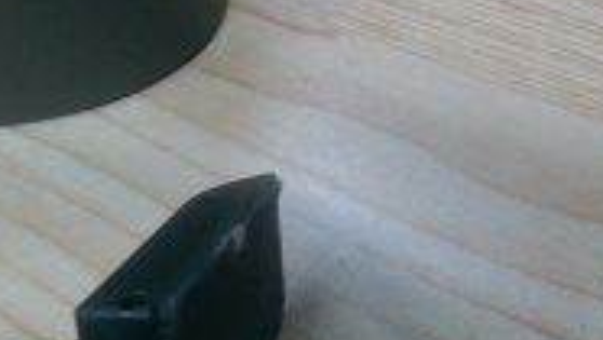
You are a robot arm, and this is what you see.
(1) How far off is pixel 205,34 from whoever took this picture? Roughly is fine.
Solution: 16 centimetres
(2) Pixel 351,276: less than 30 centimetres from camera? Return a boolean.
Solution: true
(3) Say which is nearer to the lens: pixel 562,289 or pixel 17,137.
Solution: pixel 562,289
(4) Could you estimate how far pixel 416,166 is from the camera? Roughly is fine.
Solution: 14 centimetres
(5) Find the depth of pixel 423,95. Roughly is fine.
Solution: 15 centimetres
